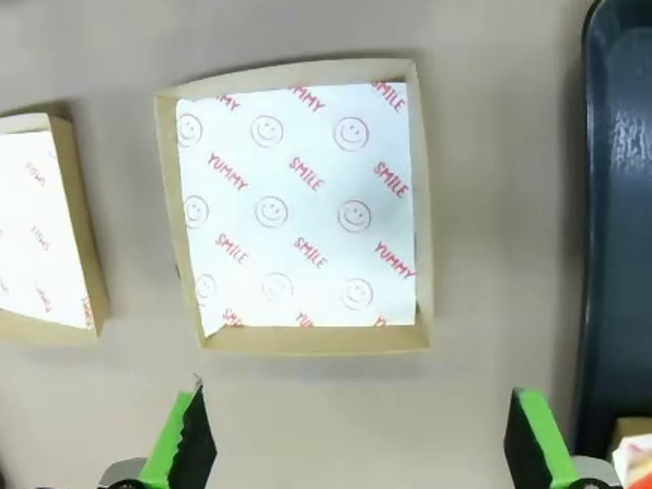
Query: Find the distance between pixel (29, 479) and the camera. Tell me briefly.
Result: Estimated at 42.6 cm.
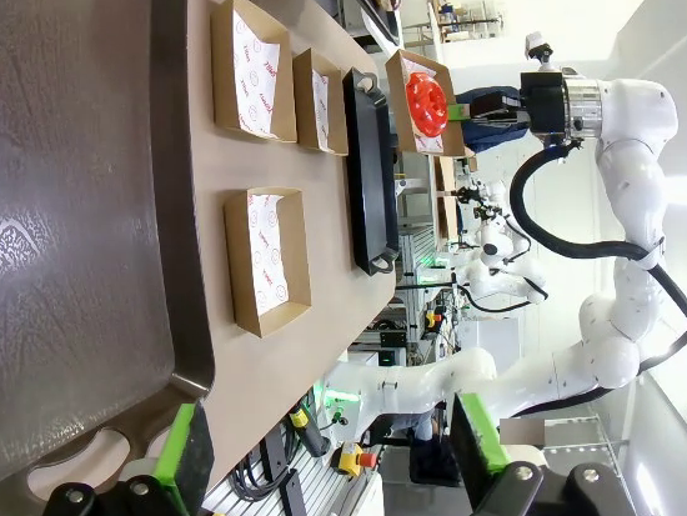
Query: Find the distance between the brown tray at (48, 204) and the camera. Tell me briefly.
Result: Estimated at 22.8 cm.
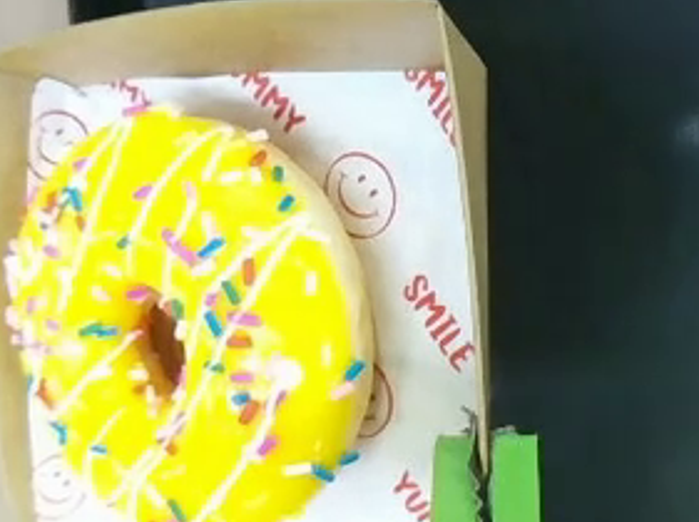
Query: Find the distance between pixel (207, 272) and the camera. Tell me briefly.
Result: Estimated at 17.2 cm.
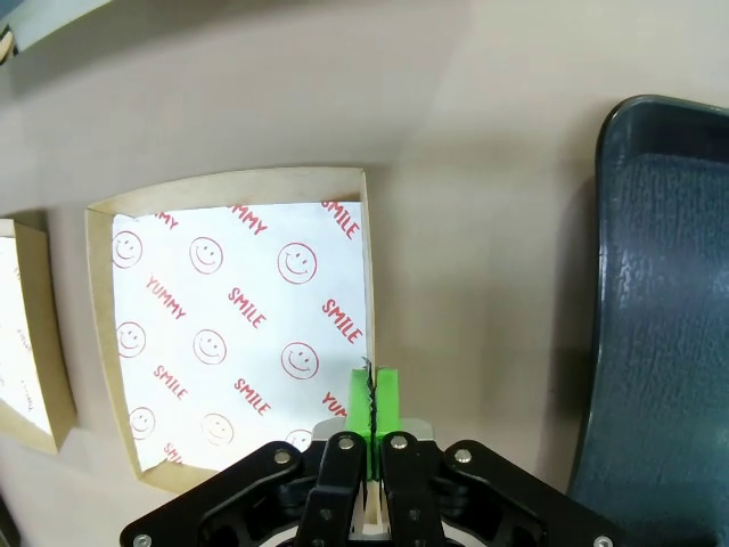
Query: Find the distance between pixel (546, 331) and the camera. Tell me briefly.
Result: Estimated at 16.2 cm.
